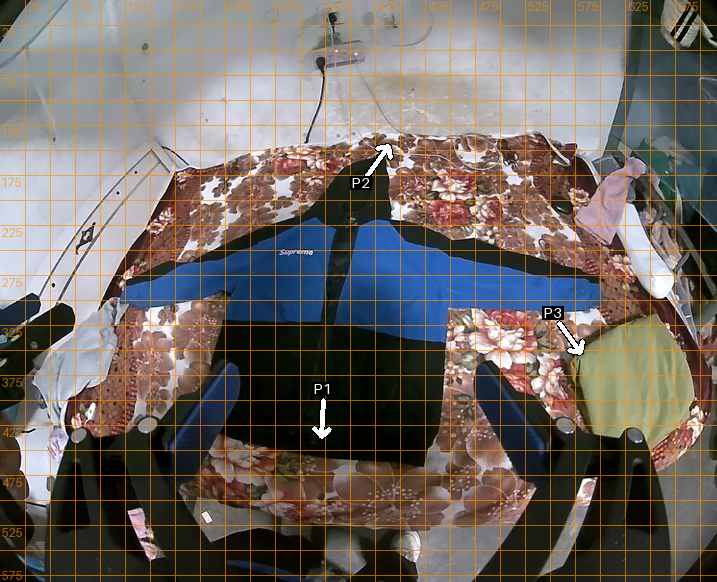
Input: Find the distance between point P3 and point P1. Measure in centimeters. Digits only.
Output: 56.7
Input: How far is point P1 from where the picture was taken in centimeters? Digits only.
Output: 50.6
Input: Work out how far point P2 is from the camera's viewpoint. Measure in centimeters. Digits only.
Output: 100.6
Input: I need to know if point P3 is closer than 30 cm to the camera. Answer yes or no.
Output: no
